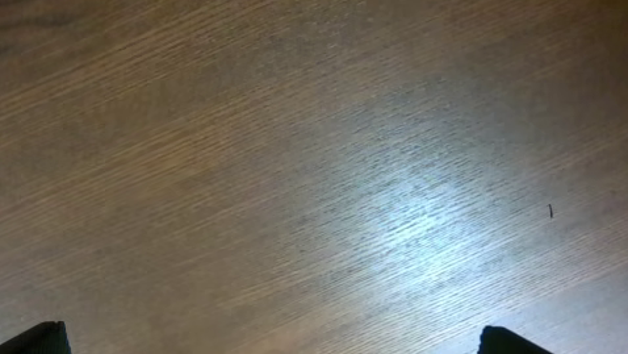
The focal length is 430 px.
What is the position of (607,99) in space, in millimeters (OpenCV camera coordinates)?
(177, -47, 278)

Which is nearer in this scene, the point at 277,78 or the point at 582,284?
the point at 277,78

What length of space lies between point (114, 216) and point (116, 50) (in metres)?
0.093

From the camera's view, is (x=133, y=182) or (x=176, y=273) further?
(x=176, y=273)

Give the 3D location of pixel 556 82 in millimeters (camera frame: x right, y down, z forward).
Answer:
(142, -55, 267)

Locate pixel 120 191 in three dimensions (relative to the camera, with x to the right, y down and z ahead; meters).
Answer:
(-0.111, 0.008, 0.233)

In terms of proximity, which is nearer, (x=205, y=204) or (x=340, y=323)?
(x=205, y=204)

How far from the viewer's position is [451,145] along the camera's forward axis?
26.6 centimetres

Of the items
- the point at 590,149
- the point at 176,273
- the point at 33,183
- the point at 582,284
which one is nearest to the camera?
the point at 33,183

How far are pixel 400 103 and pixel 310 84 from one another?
53 mm

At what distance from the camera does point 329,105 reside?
243 millimetres

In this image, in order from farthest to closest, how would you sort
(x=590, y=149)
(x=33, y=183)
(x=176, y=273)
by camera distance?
(x=590, y=149) → (x=176, y=273) → (x=33, y=183)

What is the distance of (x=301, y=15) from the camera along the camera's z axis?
226 mm

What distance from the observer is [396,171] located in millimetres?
264

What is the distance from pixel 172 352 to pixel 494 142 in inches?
9.62

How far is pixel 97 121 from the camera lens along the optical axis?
0.720 feet

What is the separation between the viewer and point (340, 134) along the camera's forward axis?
250 millimetres

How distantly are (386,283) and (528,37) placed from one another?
169 mm

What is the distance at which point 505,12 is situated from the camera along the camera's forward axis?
24.8 centimetres

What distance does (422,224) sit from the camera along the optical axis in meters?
0.279

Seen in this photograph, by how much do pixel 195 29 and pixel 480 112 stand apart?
170 mm

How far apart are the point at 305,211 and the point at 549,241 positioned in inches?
6.73

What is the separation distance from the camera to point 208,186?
24.3cm
